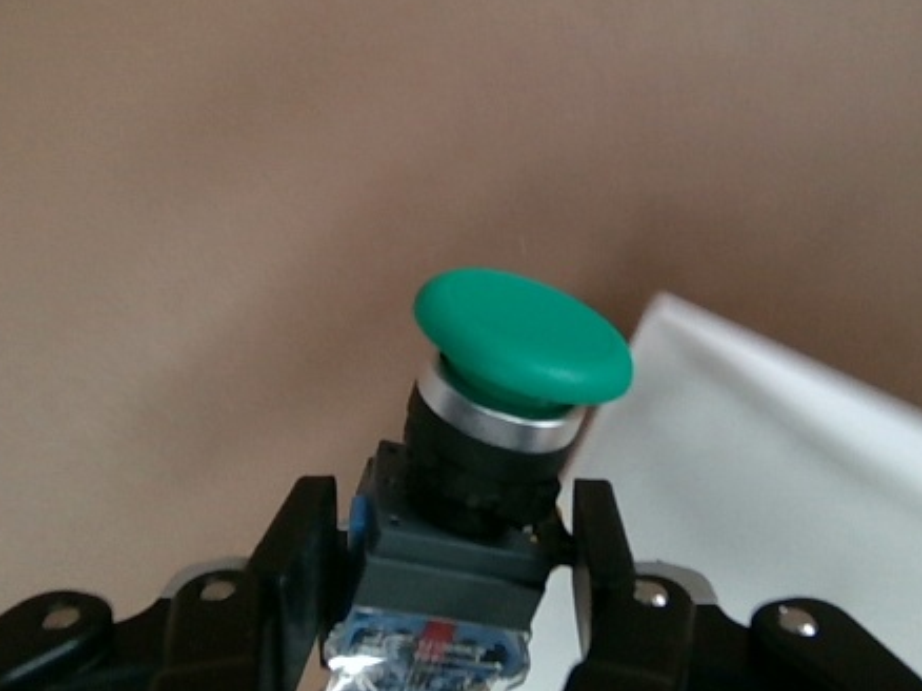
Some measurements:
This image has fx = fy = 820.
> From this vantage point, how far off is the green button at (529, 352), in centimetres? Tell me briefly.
The camera is separated from the green button at (529, 352) by 12.9 centimetres.
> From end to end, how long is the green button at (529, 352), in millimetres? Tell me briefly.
The actual length of the green button at (529, 352) is close to 37 millimetres.
